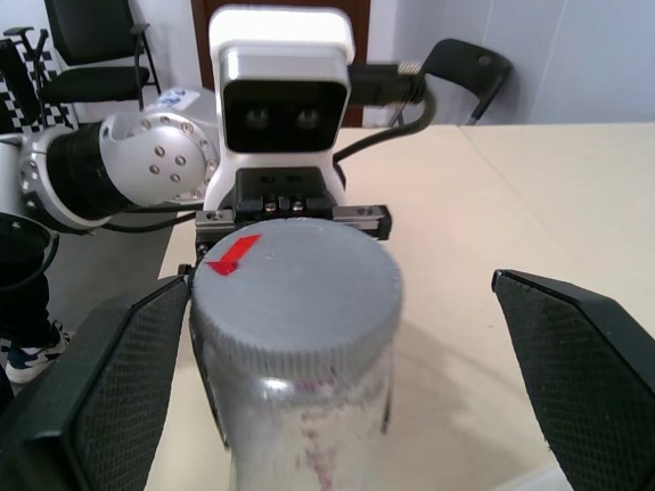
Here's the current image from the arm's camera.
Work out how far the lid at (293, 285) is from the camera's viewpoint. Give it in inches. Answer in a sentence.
From the viewpoint of this photo, the lid at (293, 285) is 3.8 in away.
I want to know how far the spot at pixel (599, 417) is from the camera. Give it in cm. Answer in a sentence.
From where the picture was taken, the spot at pixel (599, 417) is about 7.0 cm away.
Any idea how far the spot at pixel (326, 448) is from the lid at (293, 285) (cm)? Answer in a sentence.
The vector from the spot at pixel (326, 448) to the lid at (293, 285) has a length of 3.8 cm.
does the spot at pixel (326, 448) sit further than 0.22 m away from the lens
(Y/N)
N
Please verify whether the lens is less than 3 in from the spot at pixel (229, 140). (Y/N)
N
